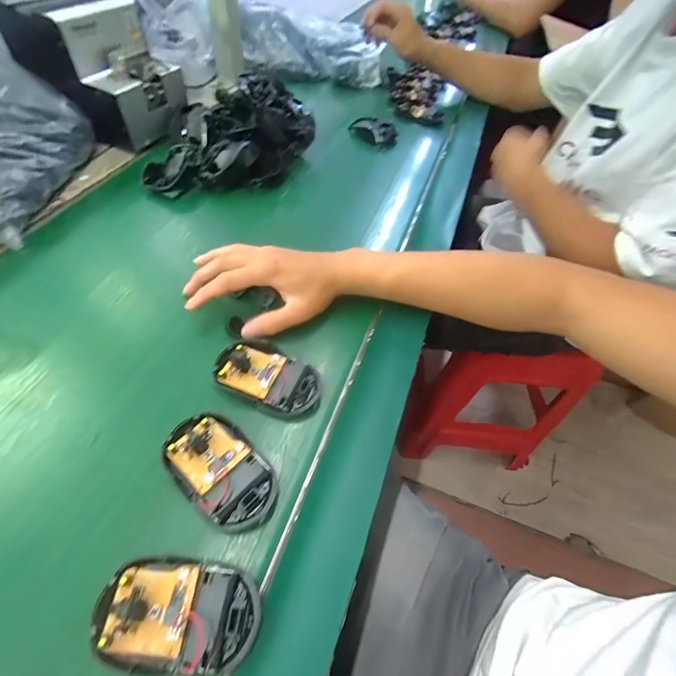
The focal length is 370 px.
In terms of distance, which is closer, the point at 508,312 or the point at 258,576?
the point at 258,576

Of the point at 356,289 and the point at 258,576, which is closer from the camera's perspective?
the point at 258,576

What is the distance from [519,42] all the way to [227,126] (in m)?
1.017

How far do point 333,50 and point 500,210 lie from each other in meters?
0.461

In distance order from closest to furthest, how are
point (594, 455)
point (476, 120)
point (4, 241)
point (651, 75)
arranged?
point (4, 241) < point (651, 75) < point (476, 120) < point (594, 455)

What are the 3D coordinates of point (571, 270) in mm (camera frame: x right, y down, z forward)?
(216, -62, 345)

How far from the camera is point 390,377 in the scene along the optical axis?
36.4 cm

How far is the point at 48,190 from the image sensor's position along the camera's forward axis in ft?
1.484

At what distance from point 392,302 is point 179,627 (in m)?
0.315

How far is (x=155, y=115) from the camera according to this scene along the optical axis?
0.558m

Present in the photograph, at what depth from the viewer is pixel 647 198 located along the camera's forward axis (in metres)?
0.448

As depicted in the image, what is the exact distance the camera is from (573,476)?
45.29 inches

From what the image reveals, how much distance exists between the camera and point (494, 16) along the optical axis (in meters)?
1.390

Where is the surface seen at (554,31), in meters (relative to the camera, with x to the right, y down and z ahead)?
(0.584, -0.829, 1.007)

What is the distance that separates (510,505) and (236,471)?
1026 mm

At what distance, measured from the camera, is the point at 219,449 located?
0.292 metres

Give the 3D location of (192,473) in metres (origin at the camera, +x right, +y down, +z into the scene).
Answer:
(-0.110, 0.102, 0.281)

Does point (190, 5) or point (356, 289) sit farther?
point (190, 5)

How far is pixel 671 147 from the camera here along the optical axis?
414 mm

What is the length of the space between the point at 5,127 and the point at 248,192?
0.275 meters

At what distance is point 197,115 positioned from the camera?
0.560 metres

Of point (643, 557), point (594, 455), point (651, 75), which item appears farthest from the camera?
point (594, 455)

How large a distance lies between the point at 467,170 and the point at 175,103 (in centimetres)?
48.1
